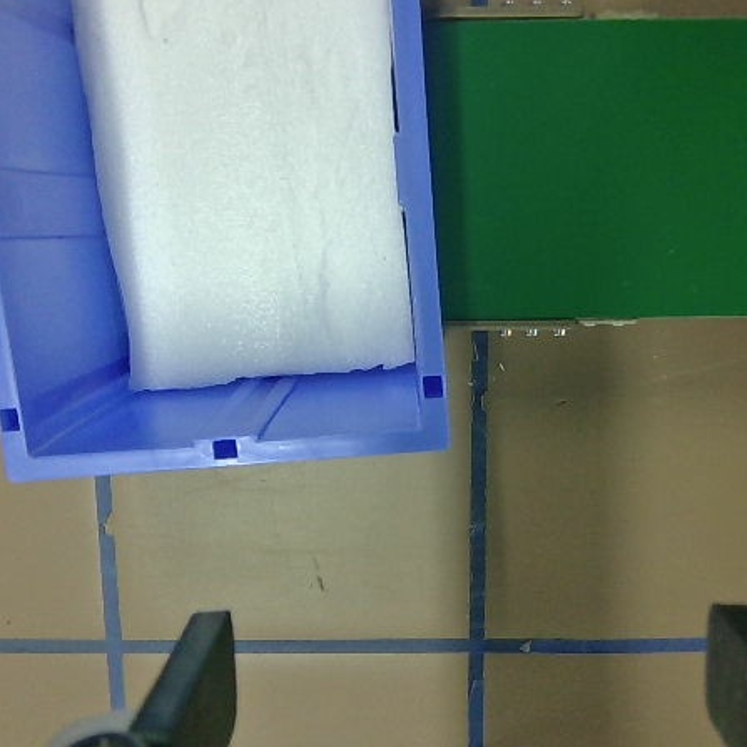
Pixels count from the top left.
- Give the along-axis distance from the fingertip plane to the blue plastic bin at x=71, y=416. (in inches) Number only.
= 8.8
